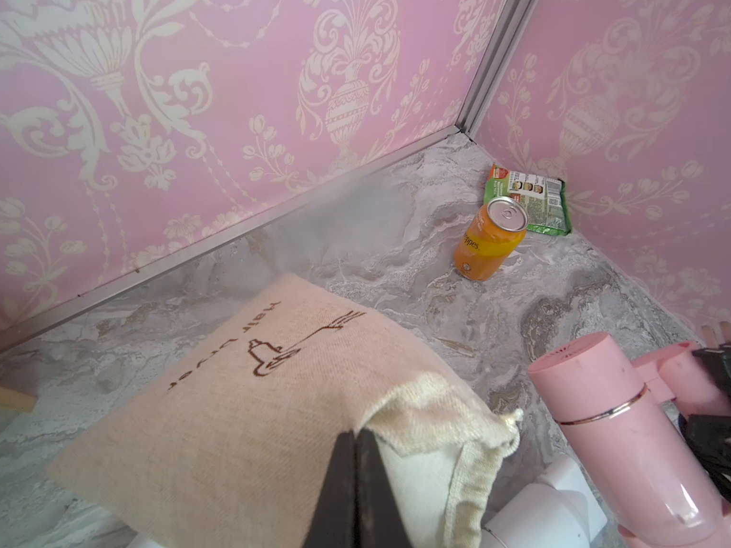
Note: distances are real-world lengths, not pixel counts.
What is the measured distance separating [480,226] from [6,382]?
1.908 ft

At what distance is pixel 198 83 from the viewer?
326 millimetres

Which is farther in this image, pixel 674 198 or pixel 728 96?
pixel 674 198

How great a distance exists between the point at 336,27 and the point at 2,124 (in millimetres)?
335

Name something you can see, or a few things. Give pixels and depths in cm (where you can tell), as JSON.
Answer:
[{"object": "marbled tabletop", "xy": [397, 261], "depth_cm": 49.8}, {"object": "beige pouch", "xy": [250, 405]}]

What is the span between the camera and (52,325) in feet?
1.277

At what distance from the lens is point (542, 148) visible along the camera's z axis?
0.624 meters

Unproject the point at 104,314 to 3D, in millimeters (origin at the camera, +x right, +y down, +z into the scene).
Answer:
(-333, 48, 400)

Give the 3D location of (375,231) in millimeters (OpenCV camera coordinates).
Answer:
(15, -66, 519)

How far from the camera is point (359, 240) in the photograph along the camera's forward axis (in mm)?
507

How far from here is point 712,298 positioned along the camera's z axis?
524 mm

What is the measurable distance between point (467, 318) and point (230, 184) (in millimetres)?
382

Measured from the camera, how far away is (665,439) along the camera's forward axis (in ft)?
0.709

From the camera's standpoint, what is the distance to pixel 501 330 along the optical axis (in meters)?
0.464

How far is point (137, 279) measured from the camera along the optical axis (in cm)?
42.6

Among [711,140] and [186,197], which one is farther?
[711,140]

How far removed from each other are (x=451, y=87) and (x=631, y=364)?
0.537 m

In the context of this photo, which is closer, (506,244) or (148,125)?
(148,125)
